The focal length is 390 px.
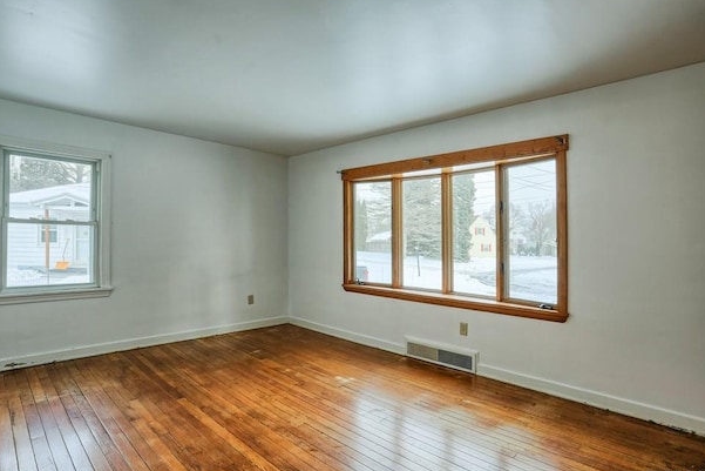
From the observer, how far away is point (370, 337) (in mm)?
4676

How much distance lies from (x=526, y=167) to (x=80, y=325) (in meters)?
4.69

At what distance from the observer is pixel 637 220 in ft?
9.50

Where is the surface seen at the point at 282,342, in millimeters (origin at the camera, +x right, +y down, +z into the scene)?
(-864, 1306, 4743)

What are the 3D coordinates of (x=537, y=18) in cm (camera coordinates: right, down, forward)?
(101, -119, 215)

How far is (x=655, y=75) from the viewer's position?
2827 mm

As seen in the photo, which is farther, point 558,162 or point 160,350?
point 160,350

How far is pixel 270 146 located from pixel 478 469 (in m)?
4.32

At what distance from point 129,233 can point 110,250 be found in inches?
10.5

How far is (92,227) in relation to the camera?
411 cm

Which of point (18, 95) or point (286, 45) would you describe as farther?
point (18, 95)

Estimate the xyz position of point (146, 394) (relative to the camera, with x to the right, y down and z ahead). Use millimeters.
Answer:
(-1673, 1283, 3122)

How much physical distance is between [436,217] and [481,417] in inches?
83.0

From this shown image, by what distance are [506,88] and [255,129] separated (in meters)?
2.66

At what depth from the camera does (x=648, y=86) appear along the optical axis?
2.86m

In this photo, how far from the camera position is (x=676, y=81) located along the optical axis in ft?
9.05

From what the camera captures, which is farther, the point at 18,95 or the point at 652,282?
the point at 18,95

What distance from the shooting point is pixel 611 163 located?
3.01m

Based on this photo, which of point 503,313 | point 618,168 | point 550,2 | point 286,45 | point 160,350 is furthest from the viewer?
point 160,350

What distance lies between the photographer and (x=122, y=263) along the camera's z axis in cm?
425

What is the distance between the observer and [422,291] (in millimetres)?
4373

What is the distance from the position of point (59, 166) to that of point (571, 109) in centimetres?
486

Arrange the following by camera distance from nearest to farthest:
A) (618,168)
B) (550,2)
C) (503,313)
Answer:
(550,2) < (618,168) < (503,313)
